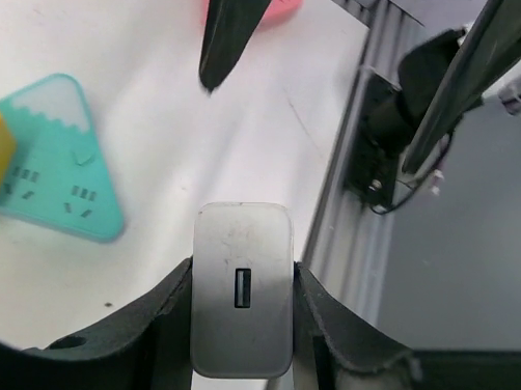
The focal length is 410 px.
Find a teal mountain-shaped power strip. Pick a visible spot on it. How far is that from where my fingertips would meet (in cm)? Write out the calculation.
Where the fingertips would meet: at (247, 269), depth ~ 14.9 cm
Teal mountain-shaped power strip: at (55, 187), depth ~ 30.2 cm
Ahead = object depth - fingertip depth = 30.2 - 14.9 = 15.3 cm
Right of the fingertips ~ -15.0 cm
Down from the fingertips ~ -4.3 cm
Distance = sqrt(ahead**2 + right**2 + down**2) = sqrt(15.3**2 + (-15.0)**2 + (-4.3)**2) = 21.9 cm
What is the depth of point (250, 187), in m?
0.421
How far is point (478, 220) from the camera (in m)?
0.569
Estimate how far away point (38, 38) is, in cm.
37.4
